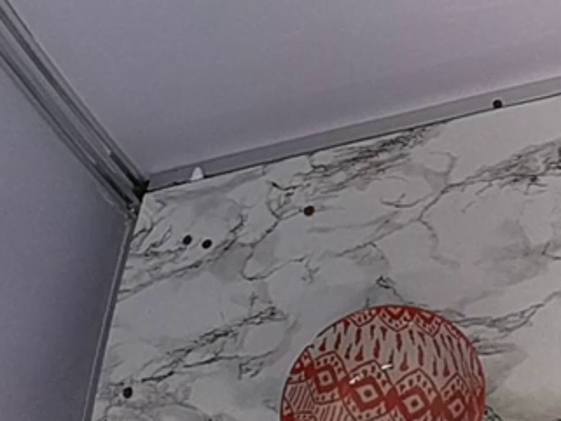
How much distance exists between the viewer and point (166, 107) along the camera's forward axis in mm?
574

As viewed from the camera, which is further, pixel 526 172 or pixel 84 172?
pixel 84 172

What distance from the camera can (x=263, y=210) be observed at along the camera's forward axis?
52.0 centimetres

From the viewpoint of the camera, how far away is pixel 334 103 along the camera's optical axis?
54.4cm

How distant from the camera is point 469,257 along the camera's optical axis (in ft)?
1.324

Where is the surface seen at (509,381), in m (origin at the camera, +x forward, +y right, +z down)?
(0.337, 0.139, 0.109)

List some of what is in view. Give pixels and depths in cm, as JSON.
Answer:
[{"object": "red patterned bowl", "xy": [383, 404], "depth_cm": 35.6}]

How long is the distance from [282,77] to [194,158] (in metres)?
0.144

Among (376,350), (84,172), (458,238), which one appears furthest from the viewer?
(84,172)

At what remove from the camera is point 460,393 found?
1.075ft

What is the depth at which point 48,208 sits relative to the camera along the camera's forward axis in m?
0.545

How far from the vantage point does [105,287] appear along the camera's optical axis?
1.913 feet

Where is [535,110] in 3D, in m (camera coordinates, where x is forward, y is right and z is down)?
(0.455, 0.212, -0.082)

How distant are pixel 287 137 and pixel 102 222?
22.0cm

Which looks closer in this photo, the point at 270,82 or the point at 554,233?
the point at 554,233

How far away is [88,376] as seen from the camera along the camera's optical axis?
512 mm

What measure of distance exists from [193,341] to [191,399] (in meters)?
0.050

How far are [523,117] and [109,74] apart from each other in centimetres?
38.5
